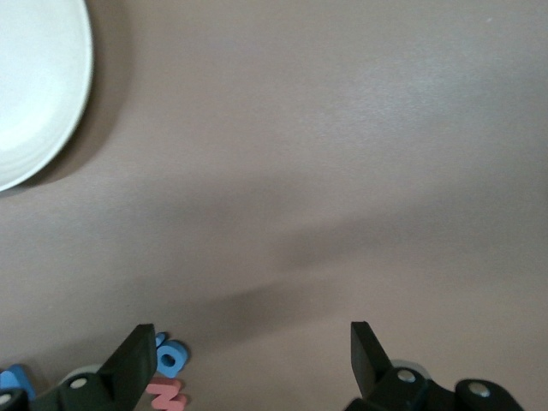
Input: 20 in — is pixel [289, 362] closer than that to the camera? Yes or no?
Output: yes
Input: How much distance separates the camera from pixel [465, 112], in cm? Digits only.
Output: 22.9
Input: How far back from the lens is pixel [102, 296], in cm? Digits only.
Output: 25.3
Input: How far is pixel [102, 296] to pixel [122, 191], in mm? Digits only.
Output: 84
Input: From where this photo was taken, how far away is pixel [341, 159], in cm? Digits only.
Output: 23.5
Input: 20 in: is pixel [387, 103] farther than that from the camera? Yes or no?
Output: no
